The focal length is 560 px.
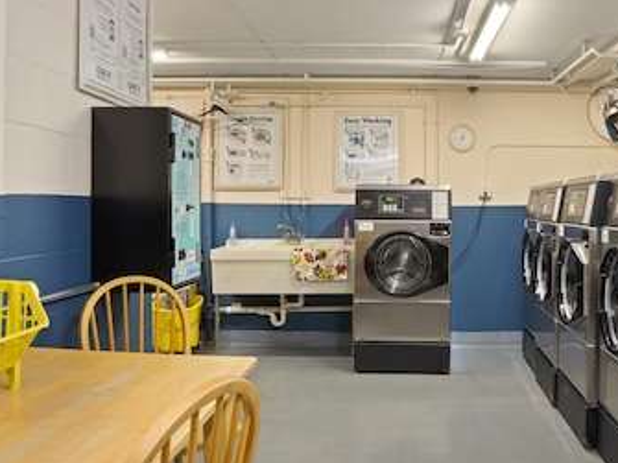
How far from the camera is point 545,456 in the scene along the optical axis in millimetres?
2843

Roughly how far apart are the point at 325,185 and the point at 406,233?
130cm

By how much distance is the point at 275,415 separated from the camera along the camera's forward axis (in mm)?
3678

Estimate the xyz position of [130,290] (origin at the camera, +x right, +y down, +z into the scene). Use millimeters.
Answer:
(-850, 283, 2960)

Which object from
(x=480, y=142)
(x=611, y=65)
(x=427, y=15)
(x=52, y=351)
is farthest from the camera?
(x=480, y=142)

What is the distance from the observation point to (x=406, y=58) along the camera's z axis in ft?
15.1

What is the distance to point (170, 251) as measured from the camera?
2.80 metres

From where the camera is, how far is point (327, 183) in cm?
547

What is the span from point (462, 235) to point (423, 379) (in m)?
1.64

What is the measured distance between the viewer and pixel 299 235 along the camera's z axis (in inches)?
215

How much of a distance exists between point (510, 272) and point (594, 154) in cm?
146

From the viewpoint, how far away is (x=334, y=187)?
5.47 metres

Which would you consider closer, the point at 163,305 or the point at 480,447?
the point at 480,447

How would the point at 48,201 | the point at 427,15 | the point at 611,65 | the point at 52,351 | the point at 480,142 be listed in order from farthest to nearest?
1. the point at 480,142
2. the point at 611,65
3. the point at 427,15
4. the point at 48,201
5. the point at 52,351

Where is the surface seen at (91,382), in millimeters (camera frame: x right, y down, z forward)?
(-587, 418, 1711)

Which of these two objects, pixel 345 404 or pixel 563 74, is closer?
pixel 345 404

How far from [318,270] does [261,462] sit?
202 centimetres

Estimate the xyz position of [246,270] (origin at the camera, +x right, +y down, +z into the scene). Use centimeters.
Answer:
(-50, 32, 496)

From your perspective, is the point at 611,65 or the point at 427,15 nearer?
the point at 427,15

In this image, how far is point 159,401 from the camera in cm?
153

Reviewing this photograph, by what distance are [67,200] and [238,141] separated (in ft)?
9.77

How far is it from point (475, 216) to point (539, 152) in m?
0.92

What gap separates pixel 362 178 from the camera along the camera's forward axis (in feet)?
17.8
